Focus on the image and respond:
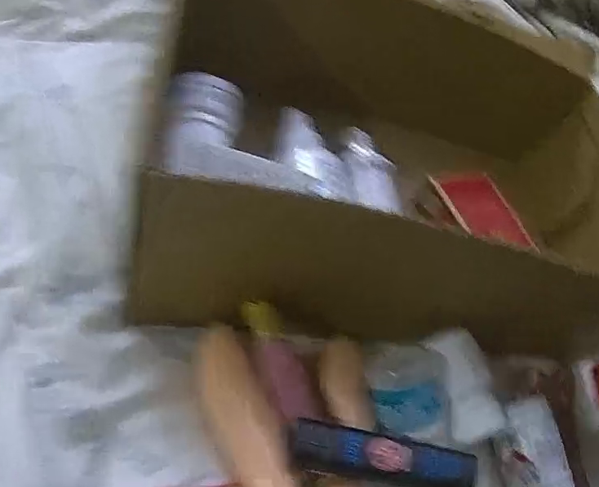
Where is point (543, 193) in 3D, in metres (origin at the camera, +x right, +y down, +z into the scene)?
(0.185, -0.049, 0.358)

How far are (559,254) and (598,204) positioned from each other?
0.050 m

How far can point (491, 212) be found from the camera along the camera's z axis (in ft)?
1.000

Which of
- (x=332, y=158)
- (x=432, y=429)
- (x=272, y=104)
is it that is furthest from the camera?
(x=272, y=104)

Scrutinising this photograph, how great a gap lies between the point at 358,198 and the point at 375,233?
10.0 centimetres

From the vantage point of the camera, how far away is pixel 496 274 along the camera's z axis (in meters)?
0.191

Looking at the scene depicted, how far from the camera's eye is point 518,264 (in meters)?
0.183

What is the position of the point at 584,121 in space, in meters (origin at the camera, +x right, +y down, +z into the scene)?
(0.203, -0.102, 0.320)

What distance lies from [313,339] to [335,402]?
0.133 ft

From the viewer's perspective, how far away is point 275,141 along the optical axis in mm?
312

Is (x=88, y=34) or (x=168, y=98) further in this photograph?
(x=88, y=34)

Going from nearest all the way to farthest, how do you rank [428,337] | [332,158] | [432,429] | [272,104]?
[432,429], [428,337], [332,158], [272,104]

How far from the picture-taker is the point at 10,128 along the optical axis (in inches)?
9.79

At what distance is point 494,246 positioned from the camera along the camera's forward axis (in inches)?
6.86

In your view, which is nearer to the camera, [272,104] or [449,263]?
[449,263]

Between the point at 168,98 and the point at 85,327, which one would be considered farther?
the point at 168,98

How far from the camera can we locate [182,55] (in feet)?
0.978

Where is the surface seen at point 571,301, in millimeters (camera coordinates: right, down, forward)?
(126, 19, 211)

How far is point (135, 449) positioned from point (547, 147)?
35.4cm

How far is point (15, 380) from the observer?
6.90 inches

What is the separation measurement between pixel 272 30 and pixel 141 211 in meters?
0.188

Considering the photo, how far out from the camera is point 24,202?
23.0 centimetres

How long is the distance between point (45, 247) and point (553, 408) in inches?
11.40
